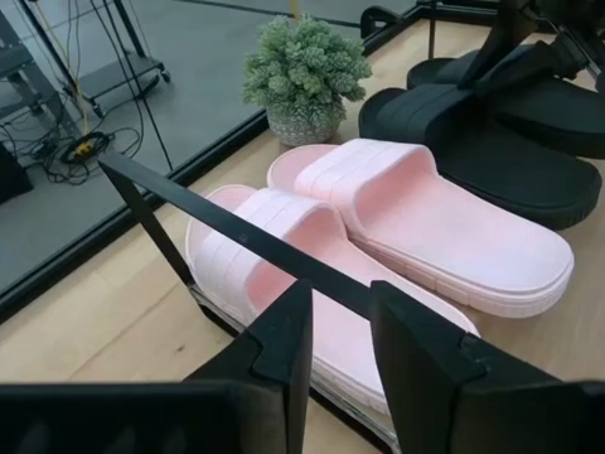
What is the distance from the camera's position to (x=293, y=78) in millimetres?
427

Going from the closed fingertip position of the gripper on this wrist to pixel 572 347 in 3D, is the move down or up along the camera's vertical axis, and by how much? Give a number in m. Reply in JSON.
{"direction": "down", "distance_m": 0.067}

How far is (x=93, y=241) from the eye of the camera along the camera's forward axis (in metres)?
0.444

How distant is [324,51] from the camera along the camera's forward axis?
0.436 meters

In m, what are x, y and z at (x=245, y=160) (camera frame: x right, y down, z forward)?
(-0.073, -0.085, 0.525)

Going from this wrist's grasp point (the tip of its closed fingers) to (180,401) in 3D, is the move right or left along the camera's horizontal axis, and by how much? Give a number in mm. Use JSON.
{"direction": "left", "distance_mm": 22}

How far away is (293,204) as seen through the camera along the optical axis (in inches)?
11.42

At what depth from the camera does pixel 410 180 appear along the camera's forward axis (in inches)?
12.80

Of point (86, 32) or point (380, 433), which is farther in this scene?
point (86, 32)

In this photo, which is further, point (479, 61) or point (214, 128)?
point (214, 128)

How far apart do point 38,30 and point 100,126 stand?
0.587 meters

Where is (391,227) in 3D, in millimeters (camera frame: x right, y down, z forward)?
(66, 1, 304)

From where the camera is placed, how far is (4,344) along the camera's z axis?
384 millimetres

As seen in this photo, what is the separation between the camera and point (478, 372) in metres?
0.060

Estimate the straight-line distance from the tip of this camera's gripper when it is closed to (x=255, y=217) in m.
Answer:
0.191

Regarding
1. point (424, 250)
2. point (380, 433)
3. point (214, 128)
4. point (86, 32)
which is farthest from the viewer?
point (86, 32)

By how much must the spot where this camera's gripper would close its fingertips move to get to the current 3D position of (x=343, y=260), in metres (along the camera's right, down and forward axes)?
(0.017, 0.003, 0.178)

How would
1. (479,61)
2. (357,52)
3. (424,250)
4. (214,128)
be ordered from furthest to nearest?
(214,128)
(357,52)
(479,61)
(424,250)

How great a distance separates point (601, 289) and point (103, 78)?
123.50 inches

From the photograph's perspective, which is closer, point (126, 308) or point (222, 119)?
point (126, 308)

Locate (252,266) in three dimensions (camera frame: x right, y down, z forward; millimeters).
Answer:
(-32, 25, 262)

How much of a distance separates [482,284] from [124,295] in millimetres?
325

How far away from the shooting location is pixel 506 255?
0.266 meters

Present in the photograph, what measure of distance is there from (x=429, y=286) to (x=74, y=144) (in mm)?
2551

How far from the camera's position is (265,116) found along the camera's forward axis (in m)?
0.561

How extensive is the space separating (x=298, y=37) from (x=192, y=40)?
129.83 inches

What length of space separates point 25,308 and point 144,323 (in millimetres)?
141
